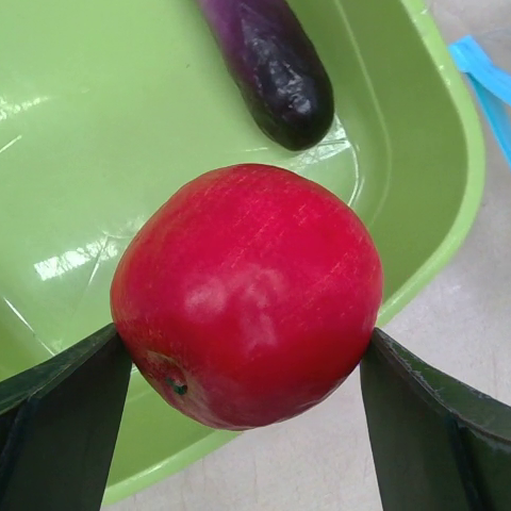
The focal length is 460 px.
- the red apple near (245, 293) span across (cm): 7.3
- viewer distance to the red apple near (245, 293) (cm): 10.8
